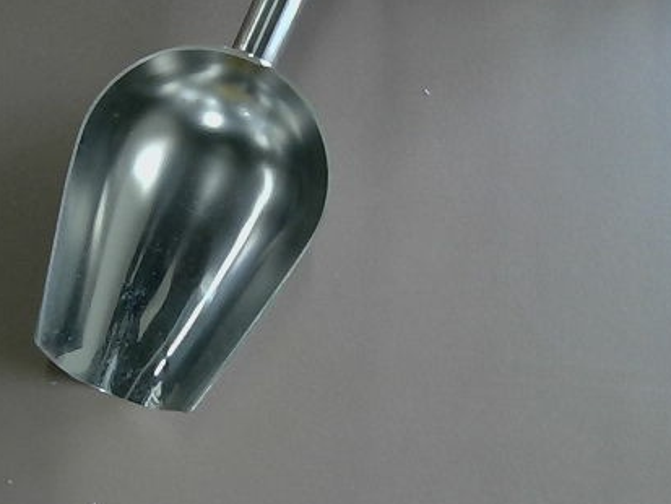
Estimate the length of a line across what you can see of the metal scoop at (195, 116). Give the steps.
Physical size ≈ 8.8 cm
Opposite edges: (107, 87), (325, 159)
Apparent size = √((325 − 107)² + (159 − 87)²) = 230 px
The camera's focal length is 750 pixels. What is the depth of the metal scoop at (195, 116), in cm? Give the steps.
Distance = focal length × physical size / apparent size = 750 × 8.8 / 230 = 28.7 cm
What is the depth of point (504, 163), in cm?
32.9
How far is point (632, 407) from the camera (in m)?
0.331
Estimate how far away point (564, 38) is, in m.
0.332
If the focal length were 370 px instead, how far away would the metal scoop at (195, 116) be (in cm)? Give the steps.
Distance = focal length × physical size / apparent size = 370 × 8.8 / 230 = 14.2 cm
